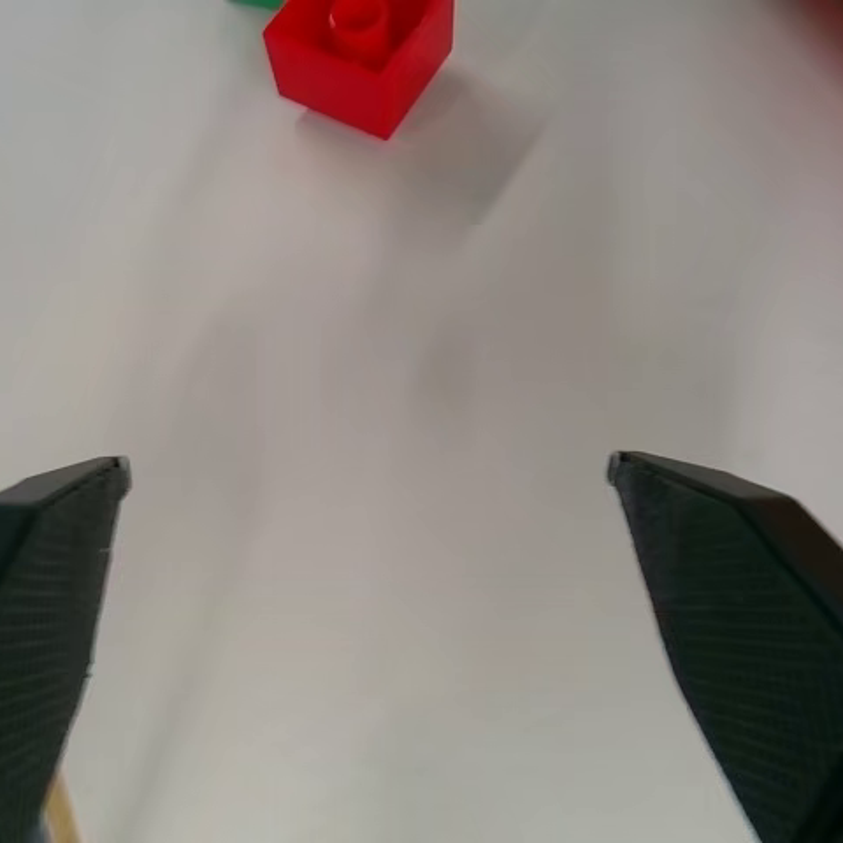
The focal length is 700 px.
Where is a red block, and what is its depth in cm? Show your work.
Location: (355, 60)
Opposite edges: (273, 69), (438, 69)
Apparent span = 438 - 273 = 165 px
Physical span ~ 4.3 cm
Depth = focal length * physical span / apparent span = 700 * 4.3 / 165 = 18.2 cm
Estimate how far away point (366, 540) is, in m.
0.150
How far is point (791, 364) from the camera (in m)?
0.148
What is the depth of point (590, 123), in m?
0.176
